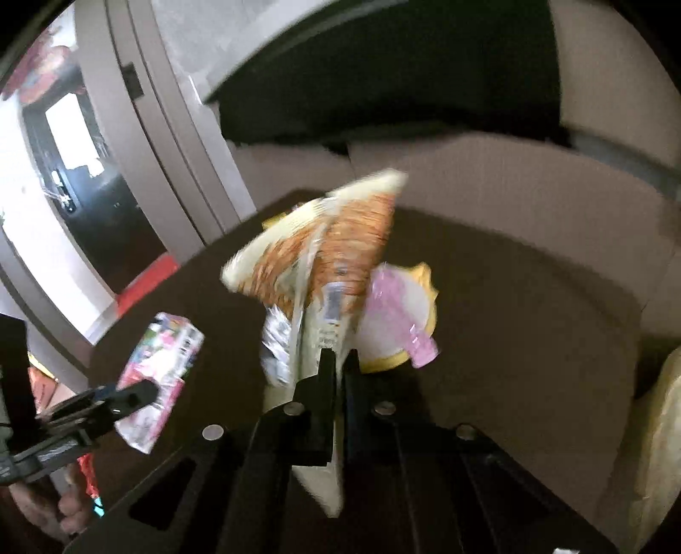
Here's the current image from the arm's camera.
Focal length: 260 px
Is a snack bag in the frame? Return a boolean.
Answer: true
